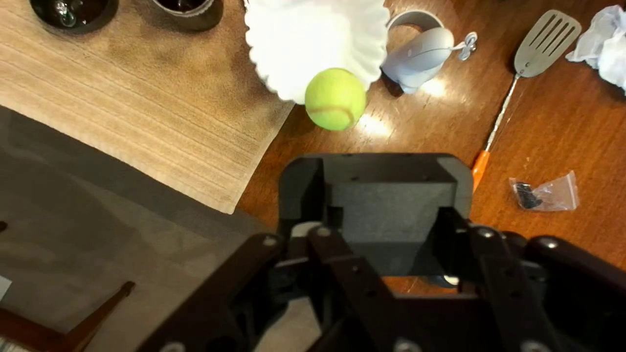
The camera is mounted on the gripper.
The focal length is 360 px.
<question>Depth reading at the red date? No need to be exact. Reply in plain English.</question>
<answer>This photo doesn't show any red date.</answer>
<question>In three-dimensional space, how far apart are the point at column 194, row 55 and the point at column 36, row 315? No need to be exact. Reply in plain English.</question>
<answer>The point at column 194, row 55 and the point at column 36, row 315 are 1.30 m apart.</answer>
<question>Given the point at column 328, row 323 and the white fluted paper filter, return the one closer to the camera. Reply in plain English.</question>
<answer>Between the point at column 328, row 323 and the white fluted paper filter, the one more in the foreground is the point at column 328, row 323.</answer>
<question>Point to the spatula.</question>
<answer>column 543, row 46</answer>
